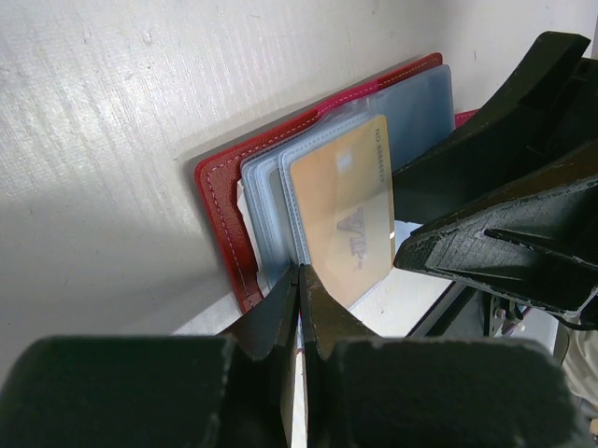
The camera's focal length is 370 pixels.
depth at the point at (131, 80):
3.9 inches.
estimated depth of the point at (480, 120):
6.8 inches.
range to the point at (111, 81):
3.8 inches.
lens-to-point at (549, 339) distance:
28.0 inches.
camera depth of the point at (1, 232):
3.4 inches.
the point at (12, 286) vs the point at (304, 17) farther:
The point at (304, 17).
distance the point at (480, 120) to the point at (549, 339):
28.5 inches.
